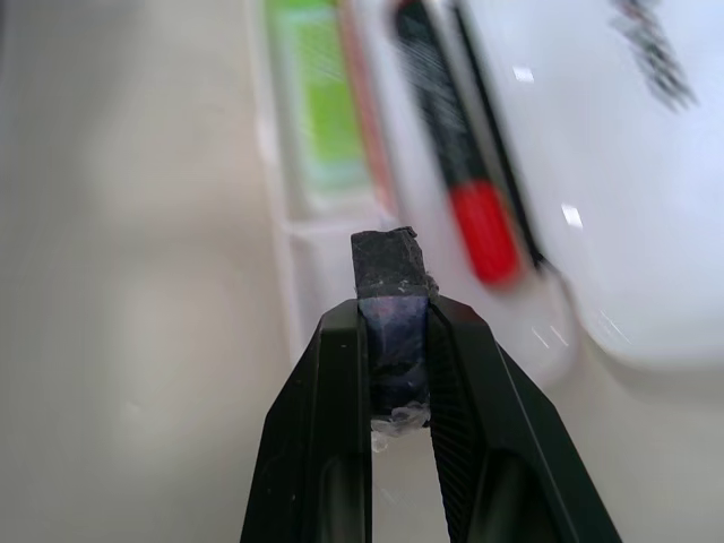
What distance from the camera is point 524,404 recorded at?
0.213 ft

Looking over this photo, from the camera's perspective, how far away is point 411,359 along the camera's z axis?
0.088m

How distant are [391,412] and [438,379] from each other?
0.016 meters

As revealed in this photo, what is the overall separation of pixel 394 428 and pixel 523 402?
0.036 meters

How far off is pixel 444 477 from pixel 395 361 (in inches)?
0.89

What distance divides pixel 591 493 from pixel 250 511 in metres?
0.044

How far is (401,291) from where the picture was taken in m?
0.089

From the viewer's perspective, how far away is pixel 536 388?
2.72 inches

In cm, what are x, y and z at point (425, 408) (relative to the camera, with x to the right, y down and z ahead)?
(1.4, 2.9, 9.1)

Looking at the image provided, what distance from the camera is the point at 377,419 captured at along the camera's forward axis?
3.56 inches

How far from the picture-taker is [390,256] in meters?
0.100

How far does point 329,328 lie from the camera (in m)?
0.079

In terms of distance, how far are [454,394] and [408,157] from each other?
13.1cm

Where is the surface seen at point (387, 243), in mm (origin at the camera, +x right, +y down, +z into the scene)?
(7, -6, 105)

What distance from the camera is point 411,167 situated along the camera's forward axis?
18.1 centimetres

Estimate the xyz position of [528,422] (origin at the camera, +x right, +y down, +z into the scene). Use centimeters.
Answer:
(2.5, 2.2, 6.3)

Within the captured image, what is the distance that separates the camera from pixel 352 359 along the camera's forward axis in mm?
70
